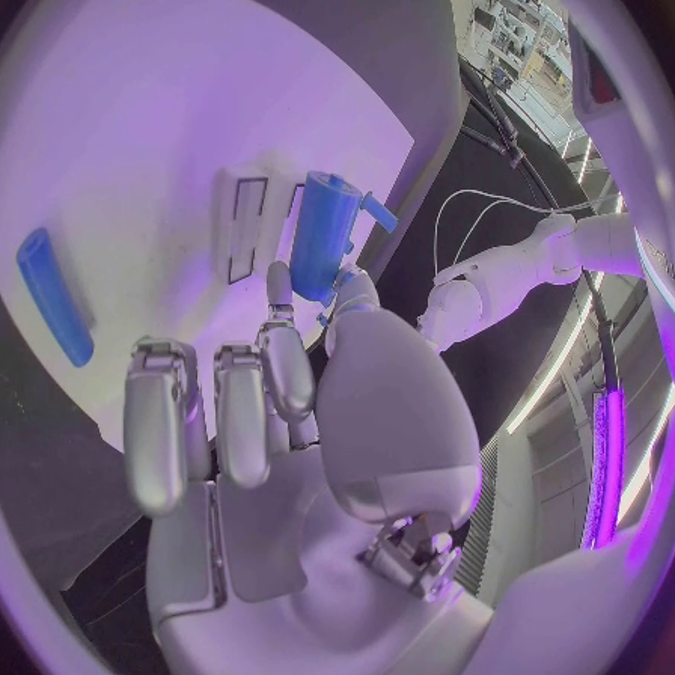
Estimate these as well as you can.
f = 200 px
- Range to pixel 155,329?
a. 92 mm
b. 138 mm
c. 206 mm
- a
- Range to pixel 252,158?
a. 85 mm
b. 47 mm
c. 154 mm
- a
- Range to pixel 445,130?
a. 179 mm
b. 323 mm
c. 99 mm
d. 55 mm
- b
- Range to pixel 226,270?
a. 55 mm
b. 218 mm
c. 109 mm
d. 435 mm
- c
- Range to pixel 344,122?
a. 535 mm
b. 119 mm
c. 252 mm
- b
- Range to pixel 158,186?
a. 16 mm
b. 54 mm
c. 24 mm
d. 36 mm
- b
